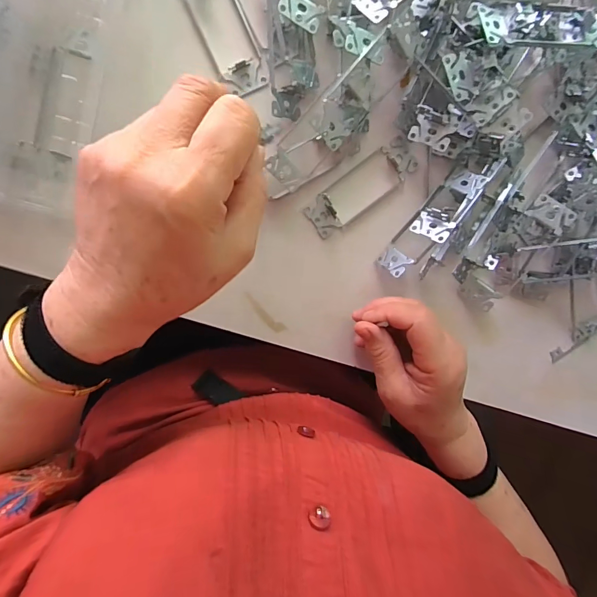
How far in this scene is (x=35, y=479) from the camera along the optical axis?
0.246 meters

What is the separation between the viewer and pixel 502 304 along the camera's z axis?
14.14 inches

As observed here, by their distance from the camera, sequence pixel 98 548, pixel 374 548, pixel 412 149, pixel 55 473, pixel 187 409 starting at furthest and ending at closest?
pixel 187 409 > pixel 412 149 > pixel 55 473 > pixel 374 548 > pixel 98 548

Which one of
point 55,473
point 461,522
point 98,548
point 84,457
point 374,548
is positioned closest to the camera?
point 98,548

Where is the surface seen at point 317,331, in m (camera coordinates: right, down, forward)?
(0.018, 0.031, 0.356)

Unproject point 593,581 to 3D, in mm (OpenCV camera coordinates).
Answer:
(597, 572, 774)

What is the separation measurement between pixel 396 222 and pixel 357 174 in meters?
0.055

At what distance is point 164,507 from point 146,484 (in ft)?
0.063

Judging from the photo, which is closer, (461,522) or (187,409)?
(461,522)

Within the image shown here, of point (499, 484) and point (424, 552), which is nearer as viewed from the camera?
point (424, 552)

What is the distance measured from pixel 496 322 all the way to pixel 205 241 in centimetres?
30.3

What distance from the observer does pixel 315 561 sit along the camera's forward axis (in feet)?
0.654

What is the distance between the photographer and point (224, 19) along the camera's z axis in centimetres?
30.5

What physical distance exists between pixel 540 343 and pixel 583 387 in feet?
0.214

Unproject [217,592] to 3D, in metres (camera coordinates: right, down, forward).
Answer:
(-0.038, 0.137, 0.179)

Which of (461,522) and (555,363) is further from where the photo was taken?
(555,363)

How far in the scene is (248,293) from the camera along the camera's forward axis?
13.63 inches

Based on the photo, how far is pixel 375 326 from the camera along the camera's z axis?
12.07 inches

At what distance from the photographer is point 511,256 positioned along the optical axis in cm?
33.5

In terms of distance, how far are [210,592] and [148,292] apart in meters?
0.144

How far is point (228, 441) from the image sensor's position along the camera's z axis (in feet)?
0.768

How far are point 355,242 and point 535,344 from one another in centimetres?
20.4

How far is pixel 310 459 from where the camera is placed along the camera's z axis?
243 mm
